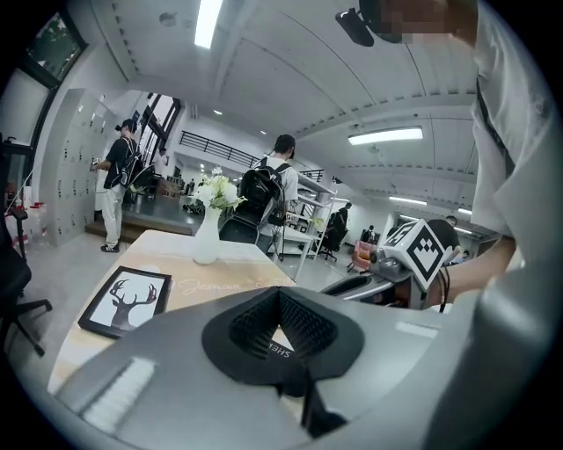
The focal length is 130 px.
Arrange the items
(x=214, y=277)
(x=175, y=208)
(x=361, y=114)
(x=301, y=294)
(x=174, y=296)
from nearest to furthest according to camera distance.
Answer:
(x=301, y=294) → (x=174, y=296) → (x=214, y=277) → (x=361, y=114) → (x=175, y=208)

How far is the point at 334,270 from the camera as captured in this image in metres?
3.027

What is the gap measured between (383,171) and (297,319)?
14.183ft

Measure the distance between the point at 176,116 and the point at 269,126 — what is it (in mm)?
4782

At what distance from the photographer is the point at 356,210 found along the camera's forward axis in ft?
17.107

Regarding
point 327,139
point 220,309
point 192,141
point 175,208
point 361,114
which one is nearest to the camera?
point 220,309

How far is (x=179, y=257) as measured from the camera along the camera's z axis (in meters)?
0.400

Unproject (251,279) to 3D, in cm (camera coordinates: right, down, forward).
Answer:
(-9.1, 19.7, 42.9)

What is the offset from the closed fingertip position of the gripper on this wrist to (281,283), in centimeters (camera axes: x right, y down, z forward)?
(0.5, 16.9, 34.8)

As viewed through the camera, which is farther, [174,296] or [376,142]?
[376,142]

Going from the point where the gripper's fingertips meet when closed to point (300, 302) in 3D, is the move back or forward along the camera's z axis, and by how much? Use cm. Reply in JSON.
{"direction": "back", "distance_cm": 3.4}

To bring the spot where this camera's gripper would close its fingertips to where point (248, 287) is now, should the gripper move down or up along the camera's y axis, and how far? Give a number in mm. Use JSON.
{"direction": "down", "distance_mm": 149}

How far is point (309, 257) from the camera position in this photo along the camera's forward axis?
3522mm

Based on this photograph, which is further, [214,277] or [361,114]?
[361,114]

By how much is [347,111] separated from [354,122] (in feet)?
0.733

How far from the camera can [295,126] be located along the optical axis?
2589 millimetres

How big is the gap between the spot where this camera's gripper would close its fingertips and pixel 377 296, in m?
0.117

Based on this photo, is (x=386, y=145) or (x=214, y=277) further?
(x=386, y=145)

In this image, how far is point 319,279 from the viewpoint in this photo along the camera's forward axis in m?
2.377

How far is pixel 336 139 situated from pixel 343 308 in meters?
3.443

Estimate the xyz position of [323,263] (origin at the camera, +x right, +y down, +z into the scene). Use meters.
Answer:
(1.209, 1.078, 3.321)

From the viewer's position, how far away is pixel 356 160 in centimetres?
318.4

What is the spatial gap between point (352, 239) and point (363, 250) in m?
2.434

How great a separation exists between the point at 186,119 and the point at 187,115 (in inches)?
6.83

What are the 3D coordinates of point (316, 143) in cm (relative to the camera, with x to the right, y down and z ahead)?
(99.5, -204.3, 304.9)

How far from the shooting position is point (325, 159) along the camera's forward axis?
11.949 ft

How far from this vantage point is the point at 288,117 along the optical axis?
232.4 centimetres
